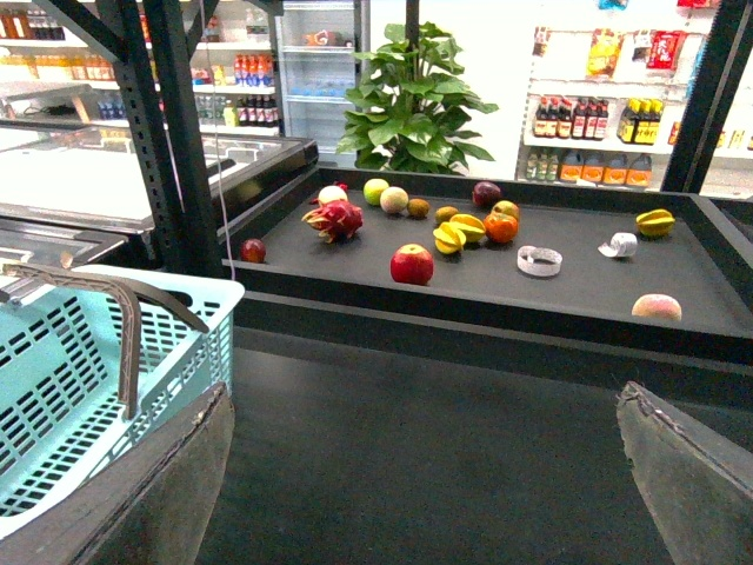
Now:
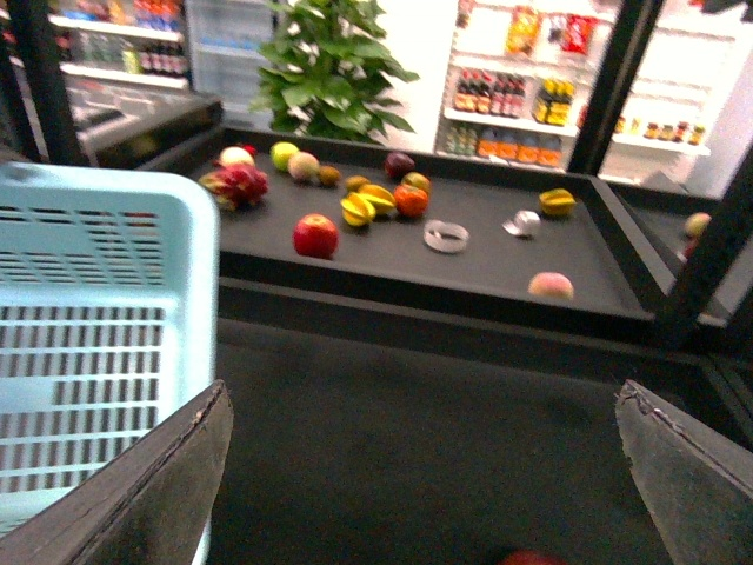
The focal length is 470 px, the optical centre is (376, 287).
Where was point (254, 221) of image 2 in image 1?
[352, 252]
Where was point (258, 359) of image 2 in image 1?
[365, 380]
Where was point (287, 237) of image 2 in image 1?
[384, 266]
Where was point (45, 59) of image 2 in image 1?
[188, 123]
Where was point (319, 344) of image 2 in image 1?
[421, 366]
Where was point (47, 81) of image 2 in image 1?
[188, 140]
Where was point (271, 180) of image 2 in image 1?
[364, 214]
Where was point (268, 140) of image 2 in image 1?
[360, 177]
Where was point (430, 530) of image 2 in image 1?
[546, 549]
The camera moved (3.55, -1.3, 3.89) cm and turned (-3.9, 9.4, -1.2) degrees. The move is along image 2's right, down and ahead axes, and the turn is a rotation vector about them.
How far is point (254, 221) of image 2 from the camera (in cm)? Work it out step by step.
In image 1: (352, 252)
Lens distortion: small
Without the rotation = (352, 252) rotated by (3.9, -9.4, 1.2) degrees = (274, 217)
Parallax in x = 274 - 254 = 20 px
Pixels from centre = 274 - 376 = -102 px
Depth = (focal length * move right - pixels from centre * move ahead) / parallax = (470 * 3.55 - (-102) * 3.89) / 20 = (1668.5 - (-396.78)) / 20 = 2065.28 / 20 = 103.3 cm
